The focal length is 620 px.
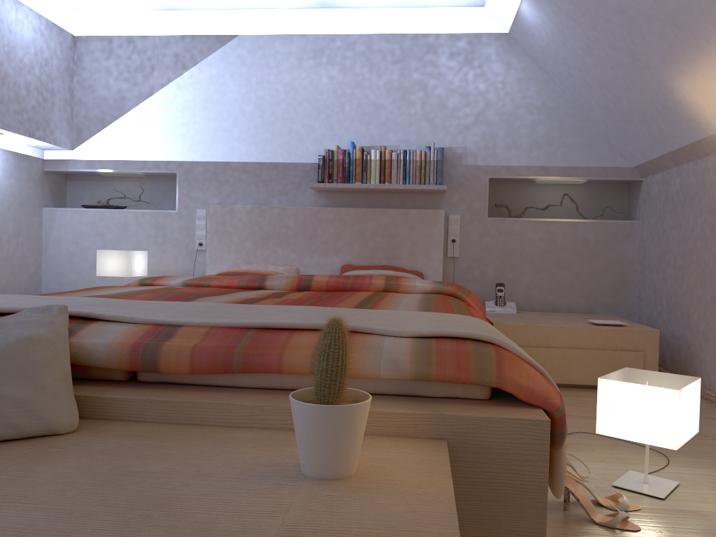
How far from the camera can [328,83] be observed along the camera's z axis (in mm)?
4334

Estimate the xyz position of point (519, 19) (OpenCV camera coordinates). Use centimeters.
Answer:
(101, -156, 388)

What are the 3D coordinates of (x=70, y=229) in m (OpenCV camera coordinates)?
(-2.11, -0.28, 4.55)

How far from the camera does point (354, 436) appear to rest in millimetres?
1043

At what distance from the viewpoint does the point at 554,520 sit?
64.0 inches

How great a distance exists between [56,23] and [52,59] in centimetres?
27

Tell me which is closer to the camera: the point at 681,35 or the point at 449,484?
the point at 449,484

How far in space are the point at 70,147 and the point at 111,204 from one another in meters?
0.52

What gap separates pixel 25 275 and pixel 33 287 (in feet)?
0.42

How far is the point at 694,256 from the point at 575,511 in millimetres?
2161

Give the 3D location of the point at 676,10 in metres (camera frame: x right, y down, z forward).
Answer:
(1.30, -1.06, 2.53)

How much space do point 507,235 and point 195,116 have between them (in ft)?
7.73

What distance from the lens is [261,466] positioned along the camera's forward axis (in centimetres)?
109

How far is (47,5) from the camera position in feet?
13.7

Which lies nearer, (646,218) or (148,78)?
(646,218)

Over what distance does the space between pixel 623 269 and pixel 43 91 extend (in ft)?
13.4

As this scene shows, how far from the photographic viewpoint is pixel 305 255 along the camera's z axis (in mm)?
4273

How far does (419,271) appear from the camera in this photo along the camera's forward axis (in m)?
4.17

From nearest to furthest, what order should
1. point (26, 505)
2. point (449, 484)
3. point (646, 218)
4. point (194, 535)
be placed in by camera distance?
point (194, 535) < point (26, 505) < point (449, 484) < point (646, 218)

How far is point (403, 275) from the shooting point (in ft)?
13.0

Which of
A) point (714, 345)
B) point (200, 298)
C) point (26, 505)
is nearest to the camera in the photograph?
point (26, 505)

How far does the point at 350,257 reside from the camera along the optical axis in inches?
167

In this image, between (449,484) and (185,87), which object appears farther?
(185,87)
